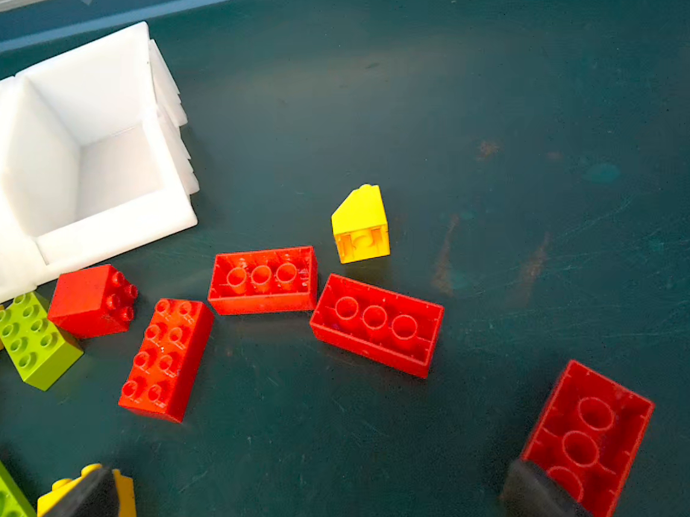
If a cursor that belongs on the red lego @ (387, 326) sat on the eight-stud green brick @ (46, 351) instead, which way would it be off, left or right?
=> left
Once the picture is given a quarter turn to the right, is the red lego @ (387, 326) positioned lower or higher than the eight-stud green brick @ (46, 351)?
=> lower
